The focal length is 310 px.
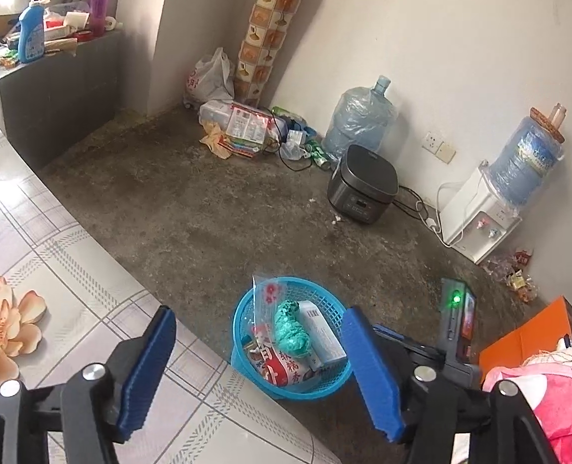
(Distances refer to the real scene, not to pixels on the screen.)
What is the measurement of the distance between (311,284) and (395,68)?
1.16m

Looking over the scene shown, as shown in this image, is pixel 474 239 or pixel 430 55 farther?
pixel 474 239

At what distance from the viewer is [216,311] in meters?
0.75

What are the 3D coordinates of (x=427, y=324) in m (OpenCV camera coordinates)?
(0.513, 0.325, 0.983)

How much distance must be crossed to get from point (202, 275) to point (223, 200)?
31.4cm

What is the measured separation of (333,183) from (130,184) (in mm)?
742

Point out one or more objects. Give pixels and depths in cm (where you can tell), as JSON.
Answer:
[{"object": "orange box", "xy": [525, 341]}, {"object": "rice cooker", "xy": [363, 191], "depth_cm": 107.3}, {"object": "green bag", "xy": [290, 333], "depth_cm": 51.1}, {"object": "flowered cloth", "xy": [55, 301], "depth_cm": 19.3}, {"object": "basket", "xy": [243, 326], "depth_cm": 55.7}]

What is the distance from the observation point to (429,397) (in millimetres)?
68

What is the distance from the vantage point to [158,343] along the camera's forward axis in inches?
3.51

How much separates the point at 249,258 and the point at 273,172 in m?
0.46

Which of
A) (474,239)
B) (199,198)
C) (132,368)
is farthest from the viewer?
(474,239)

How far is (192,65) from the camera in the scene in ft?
4.00

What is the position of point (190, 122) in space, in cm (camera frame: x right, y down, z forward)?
(-41.7, -49.3, 126.8)

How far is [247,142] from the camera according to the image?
120.8 centimetres

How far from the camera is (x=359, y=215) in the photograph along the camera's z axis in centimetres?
115.0

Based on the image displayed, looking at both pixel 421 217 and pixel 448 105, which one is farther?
pixel 421 217

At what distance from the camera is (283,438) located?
200 mm

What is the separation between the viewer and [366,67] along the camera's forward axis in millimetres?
1280
